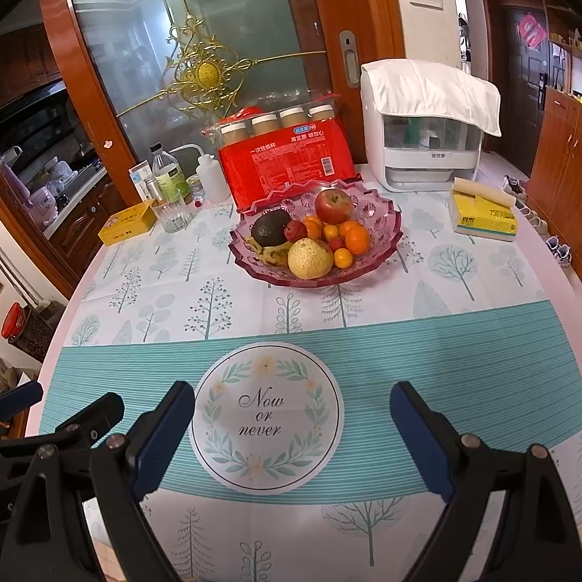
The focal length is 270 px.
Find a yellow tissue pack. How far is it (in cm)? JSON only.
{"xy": [484, 211], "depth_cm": 39.0}
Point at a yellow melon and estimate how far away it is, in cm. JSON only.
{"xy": [310, 258], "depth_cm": 37.4}
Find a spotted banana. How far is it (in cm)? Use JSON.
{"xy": [269, 256], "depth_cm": 39.9}
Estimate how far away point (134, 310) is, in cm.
47.3
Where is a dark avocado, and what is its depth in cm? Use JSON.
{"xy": [271, 227], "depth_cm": 41.7}
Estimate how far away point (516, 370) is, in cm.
27.4
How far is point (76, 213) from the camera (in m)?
1.172
